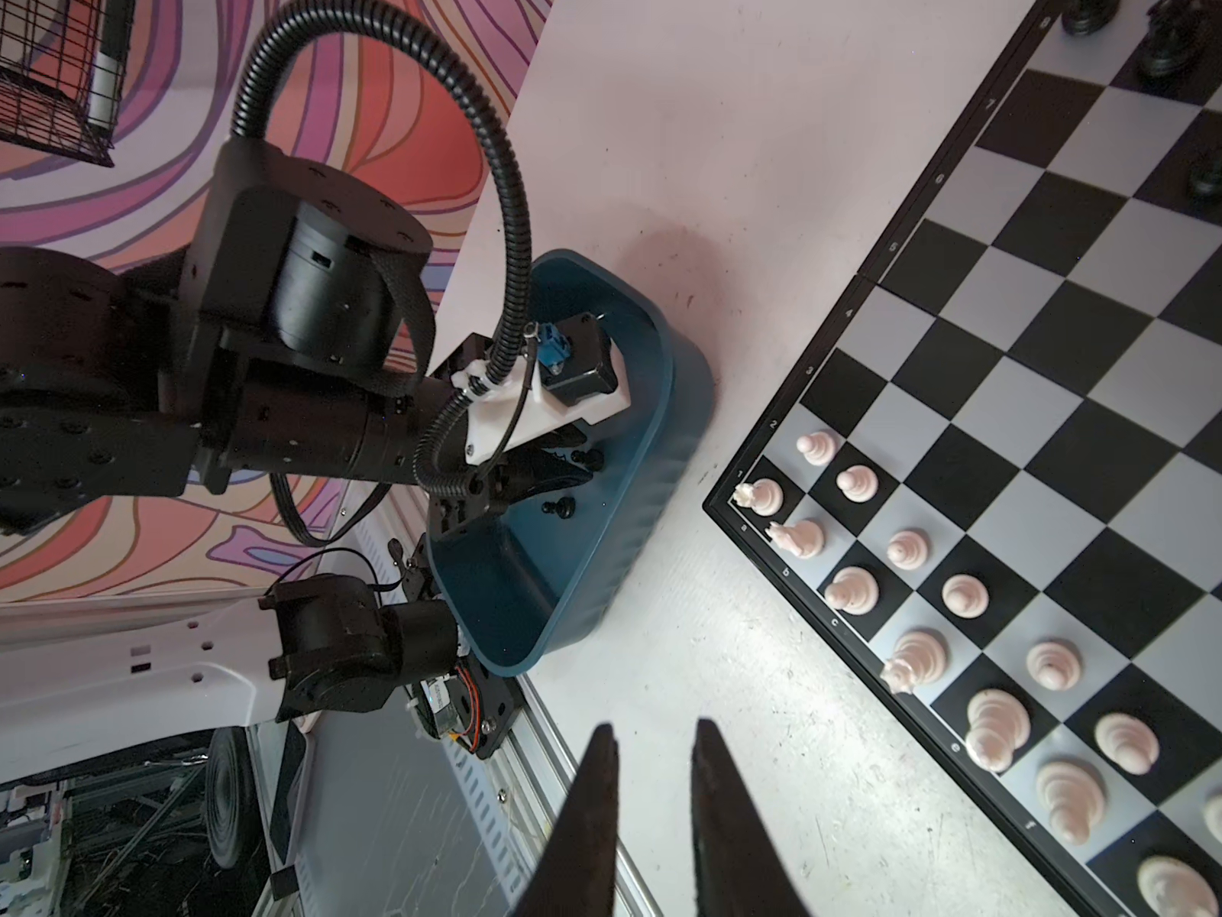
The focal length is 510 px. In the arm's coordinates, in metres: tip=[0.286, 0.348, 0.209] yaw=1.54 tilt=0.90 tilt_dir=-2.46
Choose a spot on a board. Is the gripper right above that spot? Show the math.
Board: at (1105, 367)
Where the gripper would land: (892, 631)
Offset right in the picture ≈ 0.083 m
Offset up in the picture ≈ 0.098 m
Picture right, in the arm's axes = (cos(yaw), sin(yaw)) = (cos(1.54), sin(1.54)) = (0.031, 1.000)
Picture up, in the arm's axes = (-sin(yaw), cos(yaw)) = (-1.000, 0.031)
Move = offset right × picture right + offset up × picture up = 0.083 × (0.031, 1.000) + 0.098 × (-1.000, 0.031) = (-0.095, 0.086) m
Target = tip + move = (0.286, 0.348) + (-0.095, 0.086) = (0.191, 0.434) m
Distance to move = √((-0.095)² + 0.086²) = 0.128 m
Lined up (within 0.02 m)? 0.128 ≥ 0.02, so no
